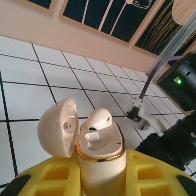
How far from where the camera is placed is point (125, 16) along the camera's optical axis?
57.9 centimetres

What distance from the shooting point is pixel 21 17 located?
1.424 ft

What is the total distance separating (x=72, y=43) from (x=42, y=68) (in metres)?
0.184

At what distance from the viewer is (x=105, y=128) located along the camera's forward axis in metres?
0.087

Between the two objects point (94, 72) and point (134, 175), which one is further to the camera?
point (94, 72)

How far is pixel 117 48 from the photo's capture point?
67.2 cm

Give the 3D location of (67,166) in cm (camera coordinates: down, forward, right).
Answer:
(2.9, 6.8, -1.3)

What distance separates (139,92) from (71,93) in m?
0.328

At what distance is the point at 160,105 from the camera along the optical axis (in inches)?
25.32

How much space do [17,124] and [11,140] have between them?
1.33 inches

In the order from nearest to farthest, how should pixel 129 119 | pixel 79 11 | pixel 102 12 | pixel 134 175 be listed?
pixel 134 175 → pixel 129 119 → pixel 79 11 → pixel 102 12

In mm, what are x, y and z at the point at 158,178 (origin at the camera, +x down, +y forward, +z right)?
(33, 66, 25)

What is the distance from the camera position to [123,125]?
416 mm

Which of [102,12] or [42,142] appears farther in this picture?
[102,12]

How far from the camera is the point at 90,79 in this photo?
51.1cm

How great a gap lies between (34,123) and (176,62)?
0.828 ft

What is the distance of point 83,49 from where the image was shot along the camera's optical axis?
0.599m
